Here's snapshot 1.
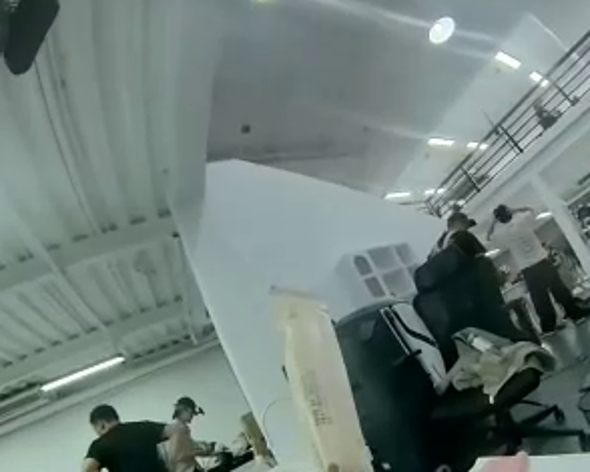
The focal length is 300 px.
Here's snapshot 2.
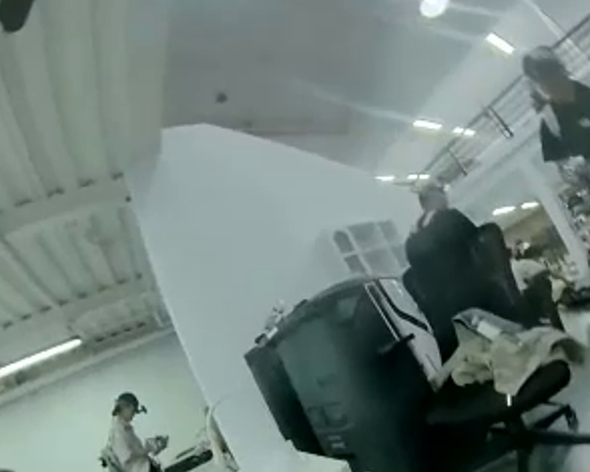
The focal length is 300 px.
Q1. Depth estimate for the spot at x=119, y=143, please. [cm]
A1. 194 centimeters.

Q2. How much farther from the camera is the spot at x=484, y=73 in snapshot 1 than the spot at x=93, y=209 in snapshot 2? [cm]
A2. 355 centimeters.

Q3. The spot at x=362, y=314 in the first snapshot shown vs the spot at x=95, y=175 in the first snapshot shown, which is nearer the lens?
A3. The spot at x=362, y=314 in the first snapshot shown.

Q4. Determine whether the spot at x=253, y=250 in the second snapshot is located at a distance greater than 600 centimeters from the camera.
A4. No.

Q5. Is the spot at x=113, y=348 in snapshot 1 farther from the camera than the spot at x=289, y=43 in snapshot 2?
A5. No.

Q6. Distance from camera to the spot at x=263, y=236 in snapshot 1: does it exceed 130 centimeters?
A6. Yes.

